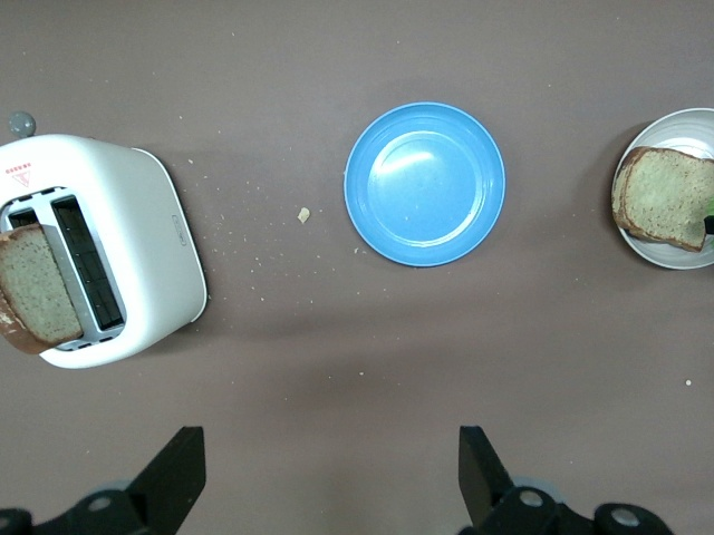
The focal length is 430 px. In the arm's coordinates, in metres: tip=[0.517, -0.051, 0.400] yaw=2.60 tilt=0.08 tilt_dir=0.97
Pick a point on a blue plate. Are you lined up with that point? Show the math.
Blue plate: at (425, 175)
Spot straight below the gripper: (354, 267)
Gap right in the image ≈ 0.092 m
Gap up in the image ≈ 0.115 m
Image right, in the arm's axes = (cos(yaw), sin(yaw)) = (cos(2.60), sin(2.60)) = (-0.857, 0.516)
Image up, in the arm's axes = (-sin(yaw), cos(yaw)) = (-0.516, -0.857)
Move = gap right * image right + gap up * image up = 0.092 * (-0.857, 0.516) + 0.115 * (-0.516, -0.857) = (-0.138, -0.051) m
Goal = tip + move = (0.517, -0.051) + (-0.138, -0.051) = (0.379, -0.102) m
Length of the move = sqrt((-0.138)^2 + (-0.051)^2) = 0.147 m
Lined up (within 0.02 m)? 0.147 >= 0.02, so no
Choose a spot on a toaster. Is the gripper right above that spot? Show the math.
Toaster: at (103, 200)
Spot straight below the gripper: (354, 267)
Gap right in the image ≈ -0.227 m
Gap up in the image ≈ 0.092 m
Image right, in the arm's axes = (cos(yaw), sin(yaw)) = (cos(2.60), sin(2.60)) = (-0.857, 0.516)
Image up, in the arm's axes = (-sin(yaw), cos(yaw)) = (-0.516, -0.857)
Move = gap right * image right + gap up * image up = -0.227 * (-0.857, 0.516) + 0.092 * (-0.516, -0.857) = (0.147, -0.196) m
Goal = tip + move = (0.517, -0.051) + (0.147, -0.196) = (0.664, -0.247) m
Length of the move = sqrt(0.147^2 + (-0.196)^2) = 0.245 m
Lined up (within 0.02 m)? 0.245 >= 0.02, so no
